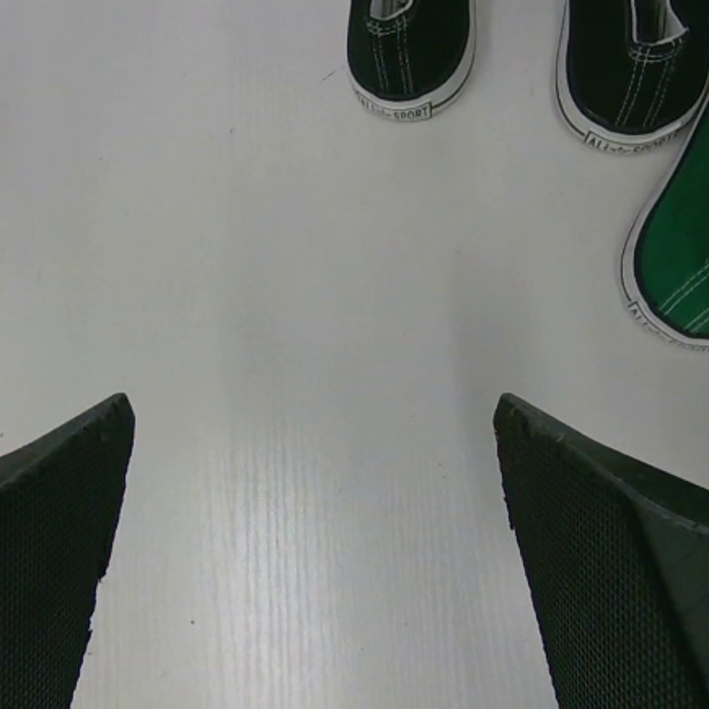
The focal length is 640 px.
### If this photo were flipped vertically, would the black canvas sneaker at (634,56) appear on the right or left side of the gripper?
Right.

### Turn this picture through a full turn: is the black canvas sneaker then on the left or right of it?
Right.

